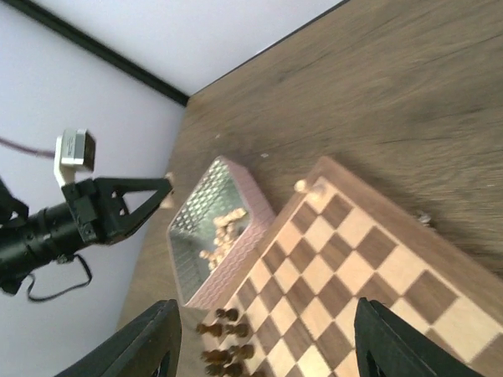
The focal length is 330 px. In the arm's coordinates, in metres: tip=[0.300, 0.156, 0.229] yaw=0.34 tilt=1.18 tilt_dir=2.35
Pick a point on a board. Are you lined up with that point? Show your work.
Board: at (331, 255)
Spot straight below the gripper: (482, 365)
Gap right in the picture ≈ -0.103 m
Gap up in the picture ≈ 0.103 m
Picture right, in the arm's axes = (cos(yaw), sin(yaw)) = (cos(0.34), sin(0.34)) = (0.943, 0.333)
Picture up, in the arm's axes = (-sin(yaw), cos(yaw)) = (-0.333, 0.943)
Move = gap right × picture right + gap up × picture up = -0.103 × (0.943, 0.333) + 0.103 × (-0.333, 0.943) = (-0.131, 0.063) m
Goal = tip + move = (0.300, 0.156) + (-0.131, 0.063) = (0.169, 0.219) m
Distance to move = √((-0.131)² + 0.063²) = 0.145 m
Lined up (within 0.02 m)? 0.145 ≥ 0.02, so no
